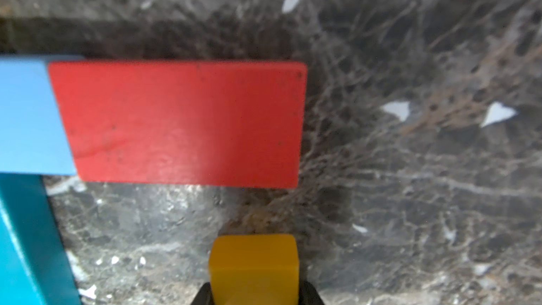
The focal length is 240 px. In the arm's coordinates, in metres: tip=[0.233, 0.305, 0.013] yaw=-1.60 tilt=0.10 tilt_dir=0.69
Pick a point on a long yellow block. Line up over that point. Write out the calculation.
Long yellow block: pixel (252, 262)
Spot straight below the gripper: (256, 288)
Offset right in the image ≈ -0.001 m
Offset up in the image ≈ 0.023 m
Image right, in the arm's axes = (cos(yaw), sin(yaw)) = (cos(-1.60), sin(-1.60)) = (-0.029, -1.000)
Image up, in the arm's axes = (-sin(yaw), cos(yaw)) = (1.000, -0.029)
Move = offset right * image right + offset up * image up = -0.001 * (-0.029, -1.000) + 0.023 * (1.000, -0.029) = (0.023, 0.000) m
Goal = tip + move = (0.233, 0.305) + (0.023, 0.000) = (0.256, 0.305) m
Length of the move = sqrt(0.023^2 + 0.000^2) = 0.023 m
Lined up before moving (within 0.02 m)? 0.023 >= 0.02, so no
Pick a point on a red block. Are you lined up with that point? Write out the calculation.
Red block: pixel (163, 122)
Spot straight below the gripper: (256, 288)
Offset right in the image ≈ -0.022 m
Offset up in the image ≈ 0.066 m
Image right, in the arm's axes = (cos(yaw), sin(yaw)) = (cos(-1.60), sin(-1.60)) = (-0.029, -1.000)
Image up, in the arm's axes = (-sin(yaw), cos(yaw)) = (1.000, -0.029)
Move = offset right * image right + offset up * image up = -0.022 * (-0.029, -1.000) + 0.066 * (1.000, -0.029) = (0.067, 0.020) m
Goal = tip + move = (0.233, 0.305) + (0.067, 0.020) = (0.300, 0.325) m
Length of the move = sqrt(0.067^2 + 0.020^2) = 0.070 m
Lined up (within 0.02 m)? 0.070 >= 0.02, so no
